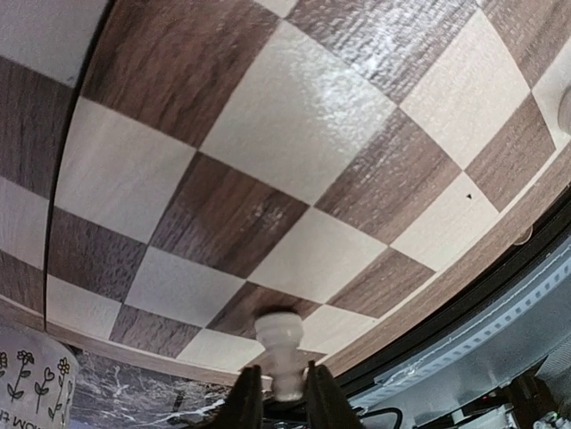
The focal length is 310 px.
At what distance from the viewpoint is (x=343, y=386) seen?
0.233 metres

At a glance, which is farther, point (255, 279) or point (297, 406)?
point (297, 406)

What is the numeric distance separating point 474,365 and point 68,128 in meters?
0.384

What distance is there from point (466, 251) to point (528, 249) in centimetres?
10.2

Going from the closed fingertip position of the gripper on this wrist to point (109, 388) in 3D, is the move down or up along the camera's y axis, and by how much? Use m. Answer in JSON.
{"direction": "down", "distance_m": 0.090}

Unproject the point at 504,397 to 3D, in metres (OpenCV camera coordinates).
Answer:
(0.610, 0.487, 0.564)

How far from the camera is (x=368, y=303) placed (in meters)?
0.103

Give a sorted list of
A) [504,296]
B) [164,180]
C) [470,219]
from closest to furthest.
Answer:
[164,180] → [470,219] → [504,296]

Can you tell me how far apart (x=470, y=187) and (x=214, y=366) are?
12.1 cm

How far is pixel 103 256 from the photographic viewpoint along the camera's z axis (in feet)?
0.246

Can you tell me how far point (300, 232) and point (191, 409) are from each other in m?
0.254

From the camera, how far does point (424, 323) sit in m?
0.178

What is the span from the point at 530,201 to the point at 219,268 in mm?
107

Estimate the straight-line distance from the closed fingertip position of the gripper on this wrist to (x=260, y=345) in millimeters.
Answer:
23

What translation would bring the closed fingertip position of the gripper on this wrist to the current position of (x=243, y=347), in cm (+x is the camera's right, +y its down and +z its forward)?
(-1.6, -0.2, 2.0)

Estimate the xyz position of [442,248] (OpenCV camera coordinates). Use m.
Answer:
(0.054, 0.011, 0.090)

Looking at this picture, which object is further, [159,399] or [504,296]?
[159,399]

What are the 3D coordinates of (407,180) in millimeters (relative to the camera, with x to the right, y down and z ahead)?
(32, -9, 71)

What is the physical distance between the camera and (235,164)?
63mm

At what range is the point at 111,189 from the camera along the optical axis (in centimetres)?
6.3

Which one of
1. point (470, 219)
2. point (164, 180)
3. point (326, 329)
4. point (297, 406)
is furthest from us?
point (297, 406)

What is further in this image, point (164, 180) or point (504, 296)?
point (504, 296)

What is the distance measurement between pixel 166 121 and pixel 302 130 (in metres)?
0.027

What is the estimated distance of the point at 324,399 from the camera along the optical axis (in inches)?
2.72

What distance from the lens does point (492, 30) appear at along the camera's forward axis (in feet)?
0.155

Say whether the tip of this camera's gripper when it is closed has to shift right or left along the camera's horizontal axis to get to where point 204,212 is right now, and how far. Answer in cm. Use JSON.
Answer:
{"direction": "left", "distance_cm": 1.9}

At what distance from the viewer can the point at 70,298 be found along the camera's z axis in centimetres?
8.5
